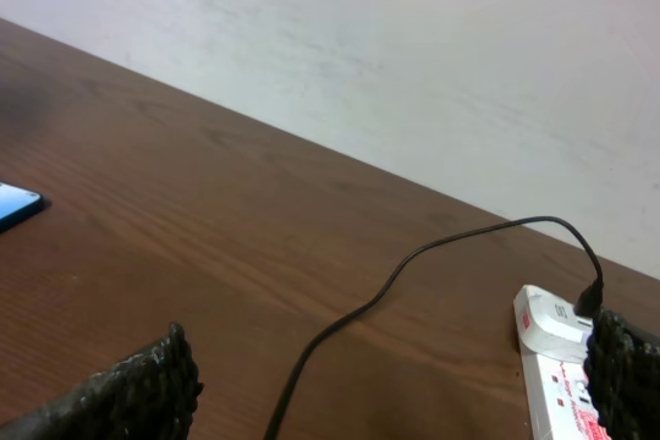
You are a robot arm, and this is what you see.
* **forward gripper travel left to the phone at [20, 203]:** 219 mm.
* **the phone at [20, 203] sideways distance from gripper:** 293 mm to the left.
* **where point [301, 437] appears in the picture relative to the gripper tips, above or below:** Below.
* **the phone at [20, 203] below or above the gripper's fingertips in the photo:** Above.
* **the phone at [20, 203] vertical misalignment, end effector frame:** 50 mm down.
